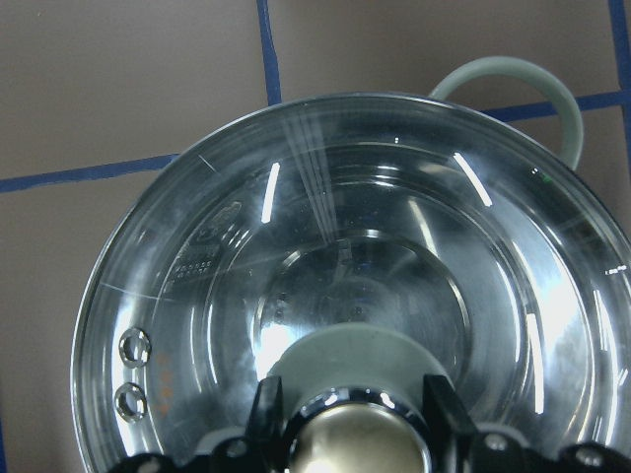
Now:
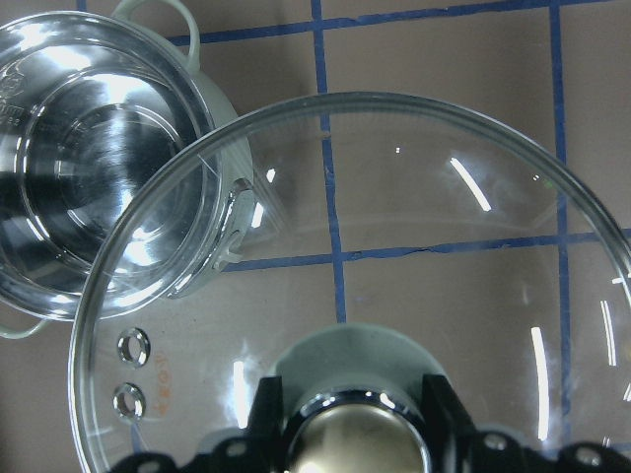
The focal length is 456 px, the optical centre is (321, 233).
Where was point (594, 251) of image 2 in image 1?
out of view
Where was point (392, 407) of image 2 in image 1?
moved
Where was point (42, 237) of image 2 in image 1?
hidden
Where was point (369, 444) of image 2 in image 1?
moved
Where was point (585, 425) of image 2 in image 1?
out of view
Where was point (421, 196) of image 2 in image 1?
out of view
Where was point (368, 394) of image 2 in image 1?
moved
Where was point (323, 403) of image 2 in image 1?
moved
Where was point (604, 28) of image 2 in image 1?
out of view
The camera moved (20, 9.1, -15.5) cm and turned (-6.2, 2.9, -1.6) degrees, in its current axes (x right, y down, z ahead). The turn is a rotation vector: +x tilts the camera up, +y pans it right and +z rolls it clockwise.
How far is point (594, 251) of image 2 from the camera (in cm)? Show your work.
Same point in image 1: out of view, so can't triangulate
Depth by eye ≈ 47.6 cm
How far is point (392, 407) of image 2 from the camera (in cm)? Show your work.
Same point in image 1: it moved, so can't triangulate
Depth by eye ≈ 13.7 cm
